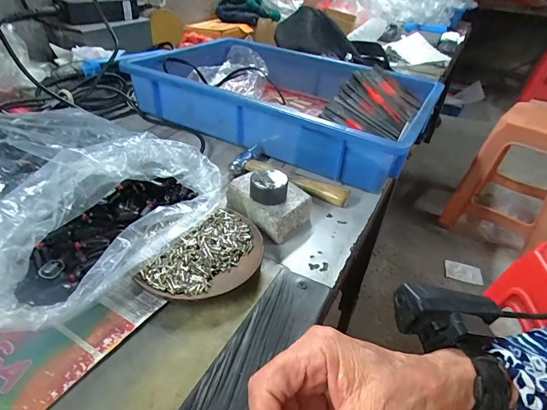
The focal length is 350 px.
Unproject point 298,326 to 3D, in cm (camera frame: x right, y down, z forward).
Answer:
(1.8, 9.0, 26.3)

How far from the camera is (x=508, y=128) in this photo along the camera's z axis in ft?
4.06

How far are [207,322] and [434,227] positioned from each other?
145.8cm

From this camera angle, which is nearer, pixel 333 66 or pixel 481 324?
pixel 481 324

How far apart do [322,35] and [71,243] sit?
679mm

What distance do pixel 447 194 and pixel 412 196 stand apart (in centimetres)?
24.5

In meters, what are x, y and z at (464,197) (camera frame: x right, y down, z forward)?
(0.792, -0.031, 1.469)

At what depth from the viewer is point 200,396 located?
0.22 m

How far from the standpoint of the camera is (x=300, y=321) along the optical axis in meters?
0.27

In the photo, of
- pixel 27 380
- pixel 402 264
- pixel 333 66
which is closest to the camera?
pixel 27 380

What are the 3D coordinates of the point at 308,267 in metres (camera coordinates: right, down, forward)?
(0.032, 0.059, 0.330)

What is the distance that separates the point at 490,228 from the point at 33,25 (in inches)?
62.48

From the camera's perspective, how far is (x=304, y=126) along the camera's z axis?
0.42 m

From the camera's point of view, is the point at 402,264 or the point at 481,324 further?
the point at 402,264

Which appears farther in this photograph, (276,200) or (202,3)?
(202,3)

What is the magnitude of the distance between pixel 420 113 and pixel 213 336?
36.7 cm

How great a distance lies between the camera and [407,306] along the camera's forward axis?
254 mm

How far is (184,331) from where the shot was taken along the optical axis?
26.4 cm

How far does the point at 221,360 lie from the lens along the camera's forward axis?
0.773ft

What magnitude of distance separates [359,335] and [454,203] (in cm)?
76.7

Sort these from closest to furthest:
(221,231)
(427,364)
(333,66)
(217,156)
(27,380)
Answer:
(427,364) → (27,380) → (221,231) → (217,156) → (333,66)

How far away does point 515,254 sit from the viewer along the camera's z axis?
1.40 meters

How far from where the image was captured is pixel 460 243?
1468 millimetres
